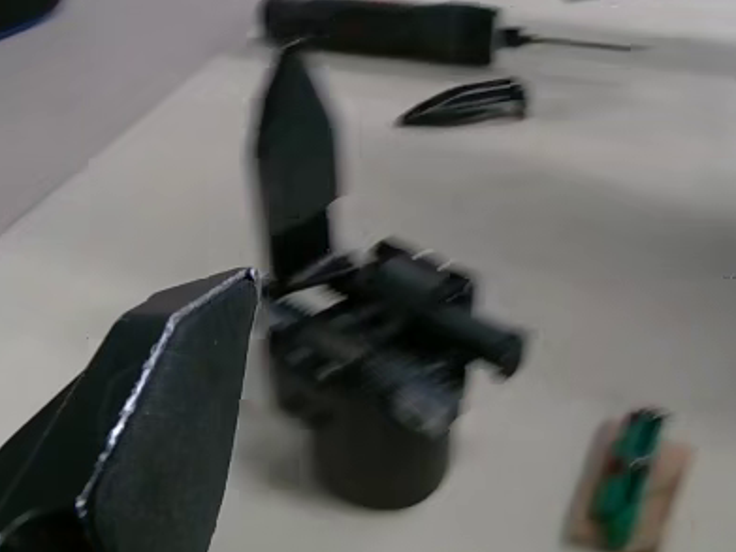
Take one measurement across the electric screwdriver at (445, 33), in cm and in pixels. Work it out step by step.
Real span ≈ 4.0 cm
Edge pixels: (443, 62), (448, 2)
Span in pixels = √((448 - 443)² + (62 - 2)²) = 60 px
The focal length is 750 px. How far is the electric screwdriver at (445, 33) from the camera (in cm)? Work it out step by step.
Depth = focal length × real span / span in pixels = 750 × 4.0 / 60 = 50.0 cm
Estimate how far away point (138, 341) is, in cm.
7.3
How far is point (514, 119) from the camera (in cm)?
44.0
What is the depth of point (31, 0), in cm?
54.4
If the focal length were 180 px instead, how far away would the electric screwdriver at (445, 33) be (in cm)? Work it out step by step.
Depth = focal length × real span / span in pixels = 180 × 4.0 / 60 = 12.0 cm
